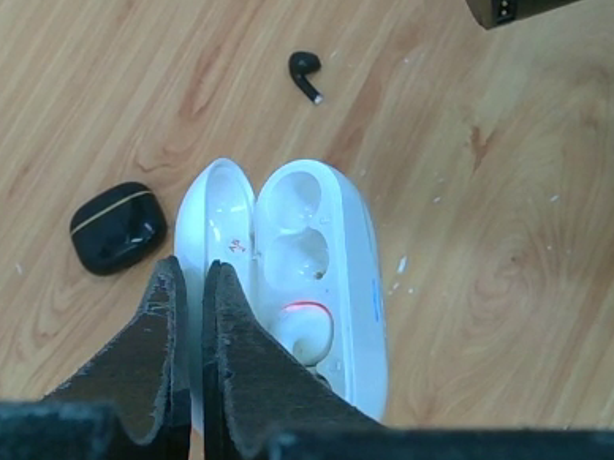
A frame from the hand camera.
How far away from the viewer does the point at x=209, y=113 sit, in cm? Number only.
39.7

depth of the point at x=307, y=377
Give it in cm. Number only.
9.0

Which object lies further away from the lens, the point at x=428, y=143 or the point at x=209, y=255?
point at x=428, y=143

